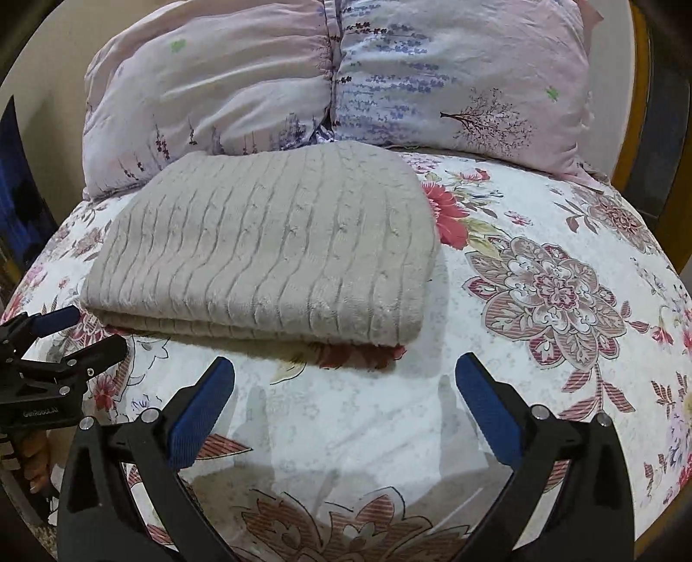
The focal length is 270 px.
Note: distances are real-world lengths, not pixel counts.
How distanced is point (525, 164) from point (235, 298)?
15.86 inches

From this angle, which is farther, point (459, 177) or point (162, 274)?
point (459, 177)

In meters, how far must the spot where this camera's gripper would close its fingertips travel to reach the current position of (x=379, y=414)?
0.03

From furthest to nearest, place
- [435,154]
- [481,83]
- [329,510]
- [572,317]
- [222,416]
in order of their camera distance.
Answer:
1. [435,154]
2. [481,83]
3. [572,317]
4. [222,416]
5. [329,510]

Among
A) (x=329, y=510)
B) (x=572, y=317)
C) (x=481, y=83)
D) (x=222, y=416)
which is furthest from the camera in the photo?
(x=481, y=83)

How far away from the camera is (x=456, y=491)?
8.0 centimetres

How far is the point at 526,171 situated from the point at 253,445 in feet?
1.42

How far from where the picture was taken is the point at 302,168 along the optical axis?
182 mm

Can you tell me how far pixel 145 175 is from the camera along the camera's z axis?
32.2 cm

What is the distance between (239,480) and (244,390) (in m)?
0.05

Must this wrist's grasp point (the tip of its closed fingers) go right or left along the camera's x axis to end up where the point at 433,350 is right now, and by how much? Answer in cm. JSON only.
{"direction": "right", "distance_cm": 4.4}

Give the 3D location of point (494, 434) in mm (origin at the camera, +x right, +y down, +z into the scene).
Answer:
(49, 50, 67)

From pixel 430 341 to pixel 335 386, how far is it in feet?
0.18

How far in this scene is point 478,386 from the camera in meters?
0.08

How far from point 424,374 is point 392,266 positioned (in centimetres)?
5.6

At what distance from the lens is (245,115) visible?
0.27 m

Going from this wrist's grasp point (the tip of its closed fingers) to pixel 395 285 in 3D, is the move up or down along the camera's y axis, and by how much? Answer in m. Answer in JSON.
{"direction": "up", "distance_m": 0.035}

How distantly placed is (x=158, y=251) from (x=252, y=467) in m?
0.14

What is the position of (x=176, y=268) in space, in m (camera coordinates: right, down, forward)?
(-0.093, -0.007, 0.125)

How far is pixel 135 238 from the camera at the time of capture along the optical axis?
0.15 metres

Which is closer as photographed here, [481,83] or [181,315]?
[181,315]

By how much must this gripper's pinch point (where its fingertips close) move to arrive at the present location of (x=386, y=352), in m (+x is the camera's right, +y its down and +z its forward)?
(0.020, 0.000, 0.002)

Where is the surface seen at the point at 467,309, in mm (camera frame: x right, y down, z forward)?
(73, 16, 147)

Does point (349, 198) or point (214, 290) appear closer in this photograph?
point (214, 290)

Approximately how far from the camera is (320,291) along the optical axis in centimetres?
10.6

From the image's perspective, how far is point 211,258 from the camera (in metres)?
0.14

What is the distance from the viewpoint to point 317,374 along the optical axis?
0.12 metres
